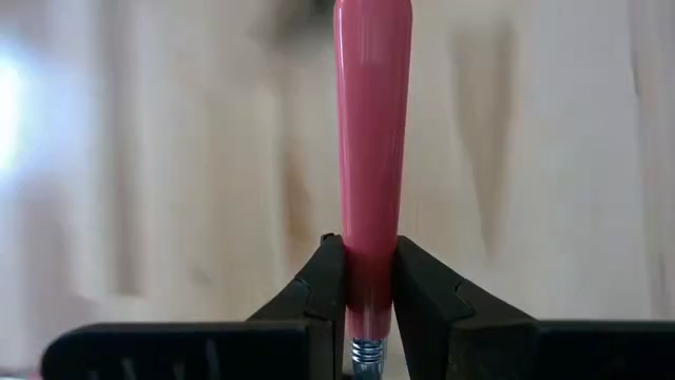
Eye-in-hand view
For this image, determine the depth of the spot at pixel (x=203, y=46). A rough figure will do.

18 cm

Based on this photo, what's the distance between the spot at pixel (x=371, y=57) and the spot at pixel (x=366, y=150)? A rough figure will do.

2 cm

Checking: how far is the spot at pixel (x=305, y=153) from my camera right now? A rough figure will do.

18 cm

